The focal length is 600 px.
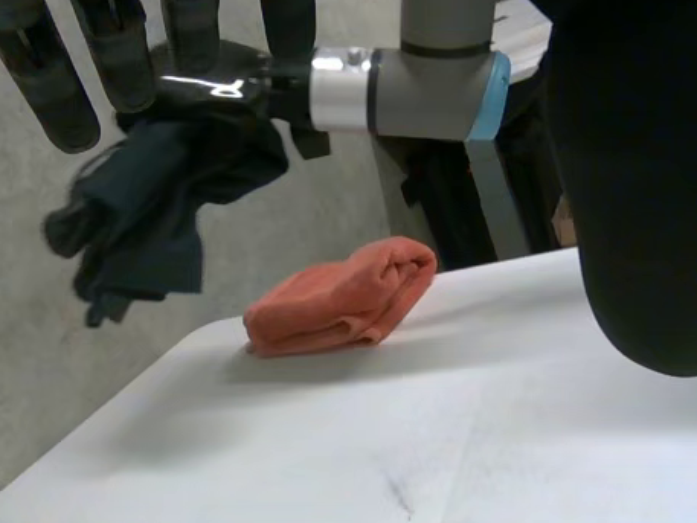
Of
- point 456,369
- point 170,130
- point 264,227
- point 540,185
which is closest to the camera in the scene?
point 170,130

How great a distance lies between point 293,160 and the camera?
54.28 inches

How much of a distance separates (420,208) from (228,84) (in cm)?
158.7

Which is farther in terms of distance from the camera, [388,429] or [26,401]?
[26,401]

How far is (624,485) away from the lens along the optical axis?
0.36 metres

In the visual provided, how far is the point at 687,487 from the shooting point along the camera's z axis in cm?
34.0

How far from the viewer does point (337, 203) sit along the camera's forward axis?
1532mm

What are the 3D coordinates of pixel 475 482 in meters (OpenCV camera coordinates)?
(0.084, 0.147, 0.400)

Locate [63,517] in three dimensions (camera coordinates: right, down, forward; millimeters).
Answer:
(-269, 242, 539)

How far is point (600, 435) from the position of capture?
40.4 centimetres

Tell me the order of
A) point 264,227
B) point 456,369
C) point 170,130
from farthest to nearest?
point 264,227 > point 456,369 > point 170,130

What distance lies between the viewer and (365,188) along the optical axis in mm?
1701

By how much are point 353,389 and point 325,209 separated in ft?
3.04

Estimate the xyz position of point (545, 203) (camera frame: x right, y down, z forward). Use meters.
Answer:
(0.597, -0.176, 1.873)

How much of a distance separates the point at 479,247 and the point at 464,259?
64 mm

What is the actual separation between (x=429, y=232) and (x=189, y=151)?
1.62 meters

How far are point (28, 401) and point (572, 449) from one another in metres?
0.63

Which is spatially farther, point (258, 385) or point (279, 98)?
point (258, 385)

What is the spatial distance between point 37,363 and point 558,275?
0.63 metres

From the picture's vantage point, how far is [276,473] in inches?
19.16

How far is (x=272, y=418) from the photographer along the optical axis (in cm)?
57.9

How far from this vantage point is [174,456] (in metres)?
0.58
